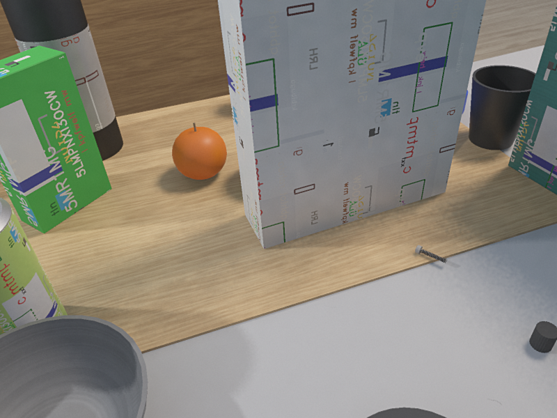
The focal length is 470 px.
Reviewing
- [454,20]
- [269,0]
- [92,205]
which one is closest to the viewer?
[269,0]

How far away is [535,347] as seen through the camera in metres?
0.346

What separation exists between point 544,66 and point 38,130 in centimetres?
48.0

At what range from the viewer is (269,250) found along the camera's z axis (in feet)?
1.445

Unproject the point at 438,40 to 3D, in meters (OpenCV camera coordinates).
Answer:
(0.129, -0.136, 0.379)

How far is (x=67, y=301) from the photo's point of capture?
0.405 metres

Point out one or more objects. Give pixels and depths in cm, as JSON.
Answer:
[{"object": "cup", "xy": [498, 105], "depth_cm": 51.1}, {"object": "cap", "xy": [544, 336], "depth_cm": 33.6}, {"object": "bolt", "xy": [430, 254], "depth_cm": 41.8}, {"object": "box", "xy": [46, 140], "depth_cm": 44.5}]

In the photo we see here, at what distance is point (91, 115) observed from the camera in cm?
54.3

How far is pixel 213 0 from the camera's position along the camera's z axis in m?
0.879

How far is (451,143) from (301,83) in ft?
0.602

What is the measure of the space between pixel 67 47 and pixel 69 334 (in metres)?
0.311

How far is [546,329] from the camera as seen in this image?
1.116 ft

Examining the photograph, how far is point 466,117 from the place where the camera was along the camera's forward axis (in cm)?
62.1

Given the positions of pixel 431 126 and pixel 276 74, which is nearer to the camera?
pixel 276 74

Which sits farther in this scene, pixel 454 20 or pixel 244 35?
pixel 454 20

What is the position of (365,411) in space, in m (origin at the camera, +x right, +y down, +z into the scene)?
(0.059, 0.137, 0.318)

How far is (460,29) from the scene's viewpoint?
38.1 centimetres

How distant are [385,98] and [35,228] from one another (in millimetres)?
367
